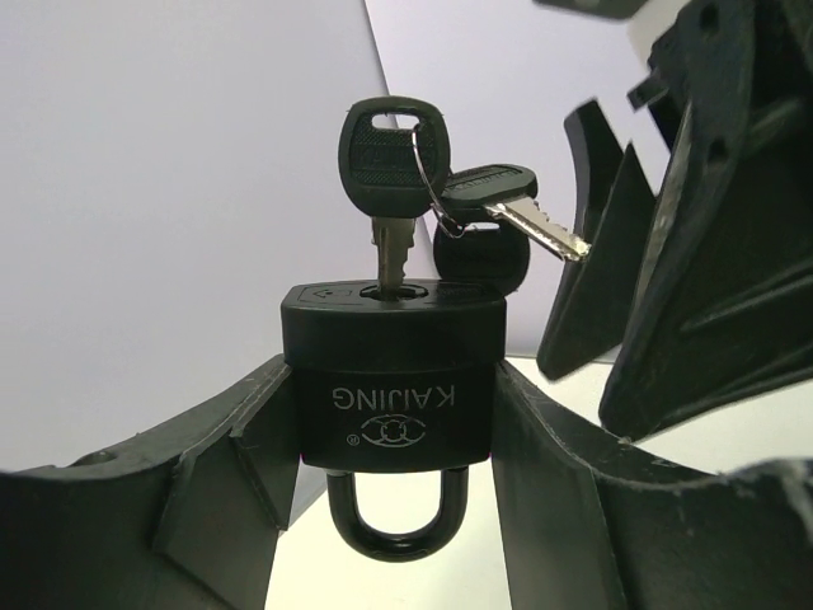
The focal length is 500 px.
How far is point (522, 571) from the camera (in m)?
0.097
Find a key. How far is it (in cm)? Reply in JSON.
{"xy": [489, 191], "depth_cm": 13.0}
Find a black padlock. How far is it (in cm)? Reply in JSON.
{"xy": [394, 375], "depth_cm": 11.9}
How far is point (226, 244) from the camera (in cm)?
56.5
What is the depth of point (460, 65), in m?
0.707
